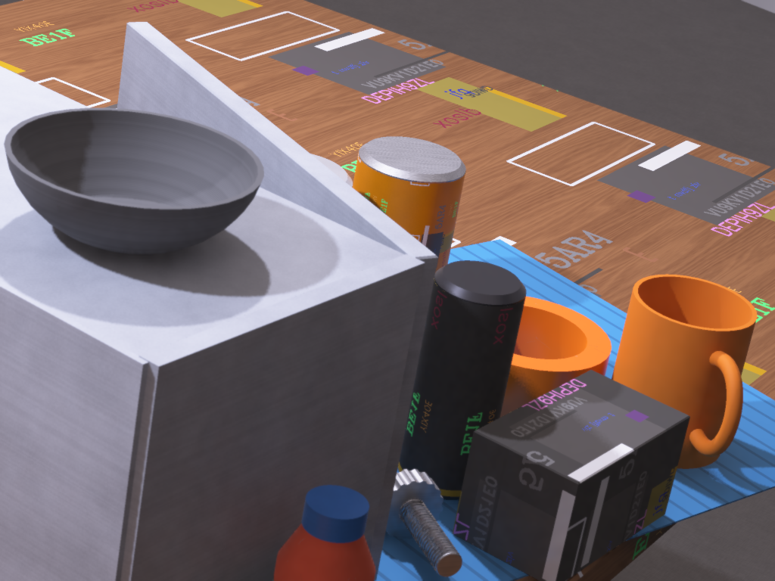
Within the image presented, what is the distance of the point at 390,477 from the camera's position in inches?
41.53

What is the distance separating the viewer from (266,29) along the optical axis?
1926mm

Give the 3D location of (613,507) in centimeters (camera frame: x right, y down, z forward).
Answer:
(12.7, 12.2, 113.4)

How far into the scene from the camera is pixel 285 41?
1.90 m

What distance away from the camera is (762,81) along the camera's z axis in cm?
425.2

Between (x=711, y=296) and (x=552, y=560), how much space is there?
260 millimetres

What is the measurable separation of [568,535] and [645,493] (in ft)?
0.29

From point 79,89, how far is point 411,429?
2.103 ft

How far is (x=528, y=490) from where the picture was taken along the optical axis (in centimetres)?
110.3

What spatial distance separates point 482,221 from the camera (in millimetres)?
1579

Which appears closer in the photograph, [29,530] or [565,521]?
[29,530]

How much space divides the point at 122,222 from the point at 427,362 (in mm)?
292

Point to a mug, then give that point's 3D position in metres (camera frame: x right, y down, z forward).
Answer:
[689, 356], at (0.183, 0.040, 1.227)

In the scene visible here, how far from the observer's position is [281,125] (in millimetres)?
1698

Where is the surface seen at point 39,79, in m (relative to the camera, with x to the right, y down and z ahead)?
(-0.293, -0.178, 1.701)

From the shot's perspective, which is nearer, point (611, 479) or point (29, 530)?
point (29, 530)

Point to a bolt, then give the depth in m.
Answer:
[421, 520], 1.105 m

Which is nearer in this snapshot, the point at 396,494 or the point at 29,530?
the point at 29,530

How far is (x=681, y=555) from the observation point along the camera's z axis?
2.44 metres
